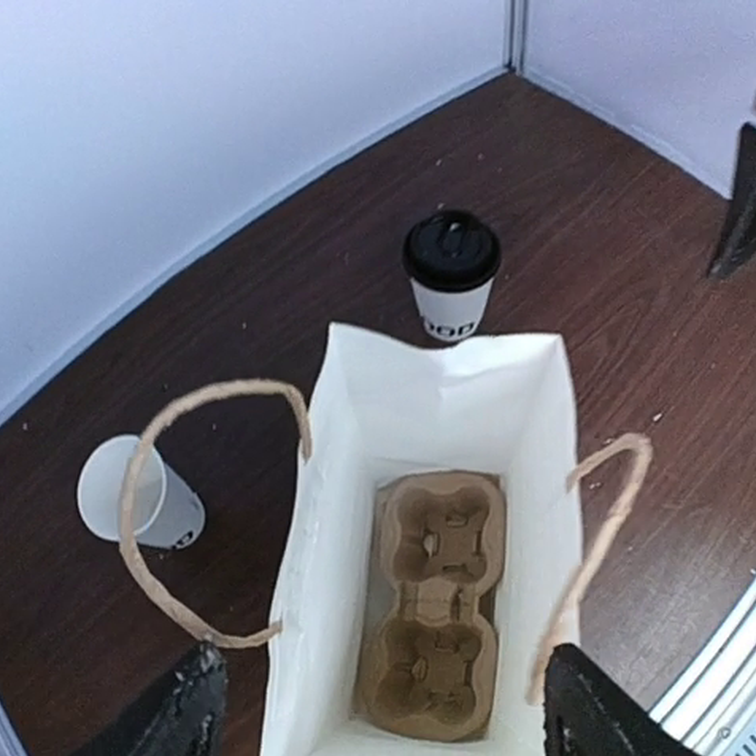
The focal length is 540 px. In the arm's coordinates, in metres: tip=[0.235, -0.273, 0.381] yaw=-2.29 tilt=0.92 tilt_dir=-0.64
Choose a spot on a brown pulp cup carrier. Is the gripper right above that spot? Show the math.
Brown pulp cup carrier: pixel (426, 671)
Spot straight below the gripper: (427, 661)
Offset right in the image: about -0.001 m
Offset up in the image: about -0.008 m
Image right, in the arm's axes = (cos(yaw), sin(yaw)) = (cos(-2.29), sin(-2.29)) = (-0.659, -0.752)
Image up, in the arm's axes = (-sin(yaw), cos(yaw)) = (0.752, -0.659)
Move = offset right * image right + offset up * image up = -0.001 * (-0.659, -0.752) + (-0.008) * (0.752, -0.659) = (-0.005, 0.006) m
Target = tip + move = (0.235, -0.273) + (-0.005, 0.006) = (0.230, -0.267) m
Distance to move = sqrt((-0.005)^2 + 0.006^2) = 0.008 m
Lined up (within 0.02 m)? 0.008 < 0.02, so yes
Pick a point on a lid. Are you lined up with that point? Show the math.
Lid: pixel (451, 250)
Spot straight below the gripper: (427, 661)
Offset right in the image: about 0.033 m
Offset up in the image: about 0.327 m
Image right, in the arm's axes = (cos(yaw), sin(yaw)) = (cos(-2.29), sin(-2.29)) = (-0.659, -0.752)
Image up, in the arm's axes = (-sin(yaw), cos(yaw)) = (0.752, -0.659)
Move = offset right * image right + offset up * image up = 0.033 * (-0.659, -0.752) + 0.327 * (0.752, -0.659) = (0.224, -0.240) m
Target = tip + move = (0.235, -0.273) + (0.224, -0.240) = (0.459, -0.513) m
Distance to move = sqrt(0.224^2 + (-0.240)^2) = 0.328 m
Lined up (within 0.02 m)? 0.328 >= 0.02, so no
